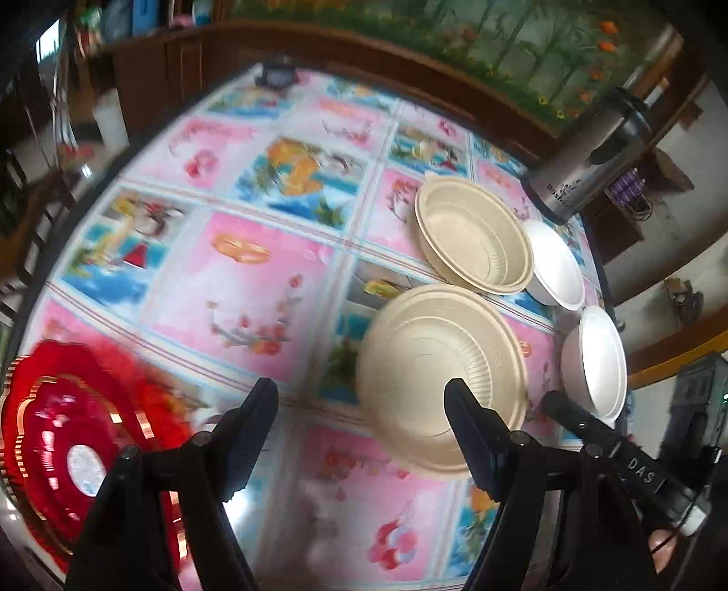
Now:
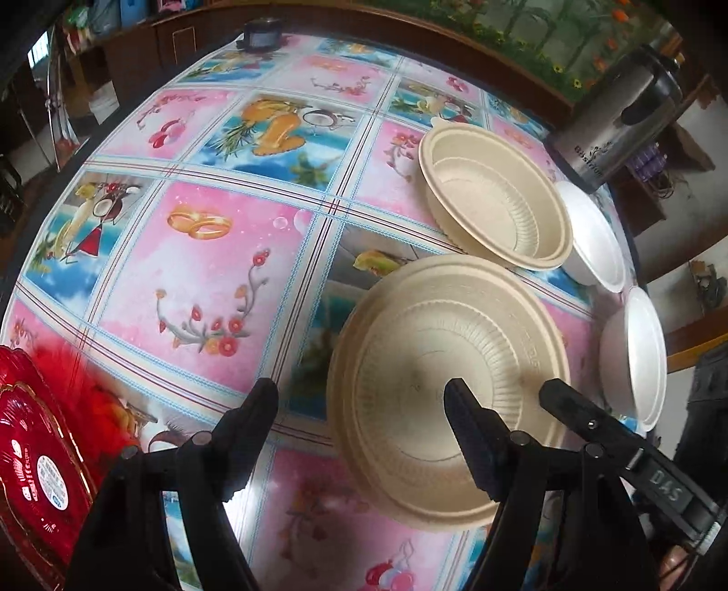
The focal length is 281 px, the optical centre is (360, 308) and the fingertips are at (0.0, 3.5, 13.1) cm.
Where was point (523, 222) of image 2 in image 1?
[495, 255]
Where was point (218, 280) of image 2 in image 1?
[261, 296]
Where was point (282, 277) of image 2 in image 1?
[312, 297]
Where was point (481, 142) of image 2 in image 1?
[464, 191]
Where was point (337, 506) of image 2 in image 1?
[356, 470]
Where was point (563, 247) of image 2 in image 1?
[525, 275]
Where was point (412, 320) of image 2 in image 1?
[409, 331]
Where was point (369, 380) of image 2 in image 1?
[379, 375]
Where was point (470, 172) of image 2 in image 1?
[454, 216]
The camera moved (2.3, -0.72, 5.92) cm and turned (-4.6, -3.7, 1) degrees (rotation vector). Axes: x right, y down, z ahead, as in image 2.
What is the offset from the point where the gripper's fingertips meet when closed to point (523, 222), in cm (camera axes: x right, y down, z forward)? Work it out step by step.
Match in image 1: (495, 255)
Lens distortion: too large to triangulate
Depth by eye ≈ 22.0 cm
Right of the camera ≈ 15.0 cm
Down from the camera ≈ -7.9 cm
Offset = (right, down, depth) − fingertips = (15.0, -7.9, 22.0) − (0.0, 3.5, 13.1) = (15.0, -11.4, 8.9) cm
Would closing now pinch that exact spot? no
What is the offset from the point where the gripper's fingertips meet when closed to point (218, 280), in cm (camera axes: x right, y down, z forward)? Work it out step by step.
Match in image 1: (261, 296)
Lens distortion: too large to triangulate
Depth by eye ≈ 15.6 cm
Right of the camera ≈ -8.8 cm
Down from the camera ≈ -1.7 cm
Offset = (right, down, depth) − fingertips = (-8.8, -1.7, 15.6) − (0.0, 3.5, 13.1) = (-8.8, -5.2, 2.5) cm
Would closing now pinch that exact spot? no
